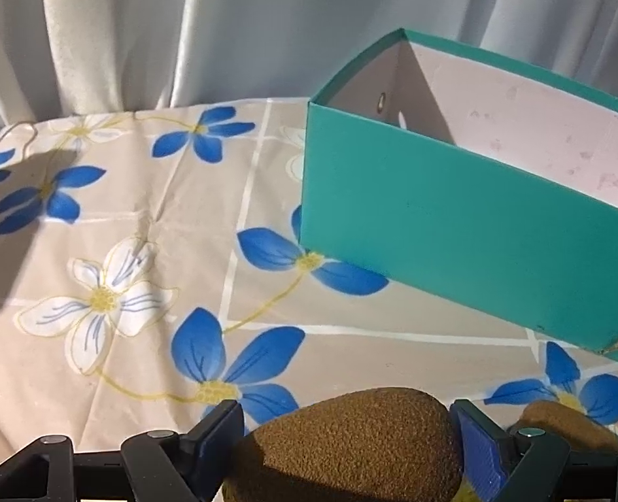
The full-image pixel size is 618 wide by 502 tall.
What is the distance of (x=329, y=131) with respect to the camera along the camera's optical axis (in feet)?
0.902

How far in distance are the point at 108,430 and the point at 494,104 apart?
406 mm

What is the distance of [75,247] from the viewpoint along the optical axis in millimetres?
330

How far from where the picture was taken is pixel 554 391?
0.263 metres

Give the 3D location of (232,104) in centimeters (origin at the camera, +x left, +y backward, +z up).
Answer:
(8.2, -49.8, 15.6)

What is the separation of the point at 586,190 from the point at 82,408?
0.462m

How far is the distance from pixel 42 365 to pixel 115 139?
255 mm

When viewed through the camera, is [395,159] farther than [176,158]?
No

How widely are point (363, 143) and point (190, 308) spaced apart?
144 mm

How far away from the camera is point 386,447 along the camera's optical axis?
114 mm

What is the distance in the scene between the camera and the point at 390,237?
0.996ft

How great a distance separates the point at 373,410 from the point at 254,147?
13.64 inches

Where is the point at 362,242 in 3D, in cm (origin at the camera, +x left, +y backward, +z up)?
(-3.5, -31.6, 0.6)

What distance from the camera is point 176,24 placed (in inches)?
16.91

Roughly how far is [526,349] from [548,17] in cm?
43.0

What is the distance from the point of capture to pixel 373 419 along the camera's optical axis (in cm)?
12.0

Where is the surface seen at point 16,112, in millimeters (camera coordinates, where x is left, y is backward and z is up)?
(321, -451, 157)

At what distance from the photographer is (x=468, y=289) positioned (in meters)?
0.302

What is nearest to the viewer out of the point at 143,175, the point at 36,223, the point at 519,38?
the point at 36,223

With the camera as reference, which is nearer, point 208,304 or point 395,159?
point 395,159

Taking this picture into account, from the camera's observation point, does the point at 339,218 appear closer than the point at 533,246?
No

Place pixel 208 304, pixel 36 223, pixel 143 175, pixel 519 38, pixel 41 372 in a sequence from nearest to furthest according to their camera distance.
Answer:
pixel 41 372, pixel 208 304, pixel 36 223, pixel 143 175, pixel 519 38

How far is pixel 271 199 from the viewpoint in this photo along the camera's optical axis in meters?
0.380
